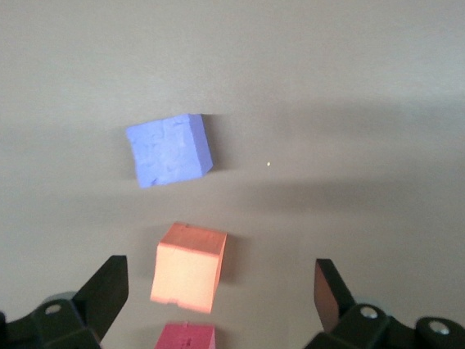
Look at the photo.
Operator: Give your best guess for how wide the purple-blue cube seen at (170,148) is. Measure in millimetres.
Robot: 73 mm wide.
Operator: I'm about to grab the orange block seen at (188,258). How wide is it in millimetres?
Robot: I'd estimate 63 mm.
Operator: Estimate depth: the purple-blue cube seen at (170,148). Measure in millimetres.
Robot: It's 288 mm away.
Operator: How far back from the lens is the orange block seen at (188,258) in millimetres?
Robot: 305 mm from the camera.
